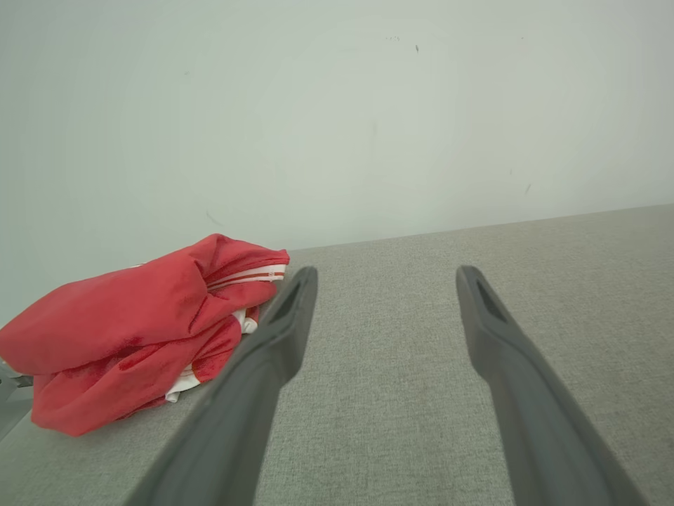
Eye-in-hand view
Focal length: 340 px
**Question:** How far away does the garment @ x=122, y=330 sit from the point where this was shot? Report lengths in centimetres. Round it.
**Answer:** I'd say 27 centimetres.

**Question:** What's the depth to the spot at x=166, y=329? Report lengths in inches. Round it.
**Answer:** Looks like 10 inches.

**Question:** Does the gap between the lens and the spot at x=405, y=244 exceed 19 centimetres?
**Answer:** yes

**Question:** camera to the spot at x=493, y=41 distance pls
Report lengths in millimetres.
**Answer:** Roughly 508 millimetres from the viewpoint.

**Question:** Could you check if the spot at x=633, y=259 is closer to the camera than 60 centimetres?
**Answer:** yes

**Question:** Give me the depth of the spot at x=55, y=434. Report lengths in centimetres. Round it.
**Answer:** It's roughly 28 centimetres from the lens.

